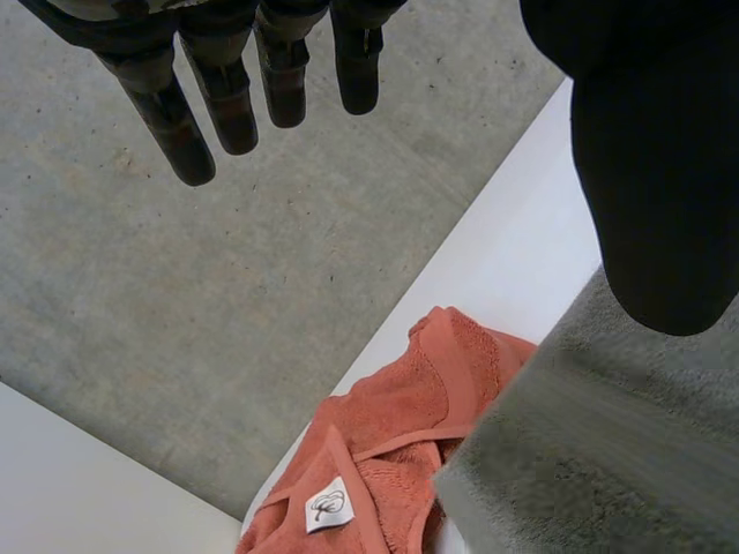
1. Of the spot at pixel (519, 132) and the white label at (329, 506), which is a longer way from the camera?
spot at pixel (519, 132)
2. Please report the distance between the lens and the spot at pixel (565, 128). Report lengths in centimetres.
53.9
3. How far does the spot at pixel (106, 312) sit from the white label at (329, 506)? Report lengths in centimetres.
44.0
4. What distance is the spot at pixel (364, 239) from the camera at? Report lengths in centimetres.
65.4
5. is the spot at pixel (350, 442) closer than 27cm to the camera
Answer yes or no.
no
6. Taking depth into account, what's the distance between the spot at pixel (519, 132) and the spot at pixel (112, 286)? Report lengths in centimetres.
61.8
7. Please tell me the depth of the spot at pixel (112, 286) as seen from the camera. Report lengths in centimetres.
59.5
